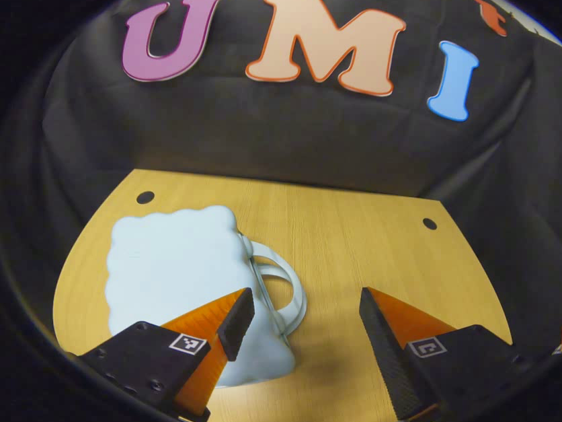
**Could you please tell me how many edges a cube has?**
A cube has twelve edges.

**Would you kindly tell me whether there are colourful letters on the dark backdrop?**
Yes, there are colourful letters on the dark backdrop.

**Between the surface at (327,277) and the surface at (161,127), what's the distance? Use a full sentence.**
In the real scene, the surface at (327,277) and the surface at (161,127) are separated by 0.594m, point to point.

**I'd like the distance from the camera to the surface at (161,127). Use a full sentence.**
From the viewpoint of this photo, the surface at (161,127) is 0.481m away.

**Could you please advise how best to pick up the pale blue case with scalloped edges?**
Grip it by its handles.

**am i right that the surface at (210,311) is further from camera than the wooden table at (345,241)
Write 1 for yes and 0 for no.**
0

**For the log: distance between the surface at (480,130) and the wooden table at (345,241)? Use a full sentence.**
The actual distance between the surface at (480,130) and the wooden table at (345,241) is close to 0.581m.

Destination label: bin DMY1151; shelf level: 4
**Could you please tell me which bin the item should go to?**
Bin DMY1151

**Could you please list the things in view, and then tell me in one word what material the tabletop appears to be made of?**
Wood

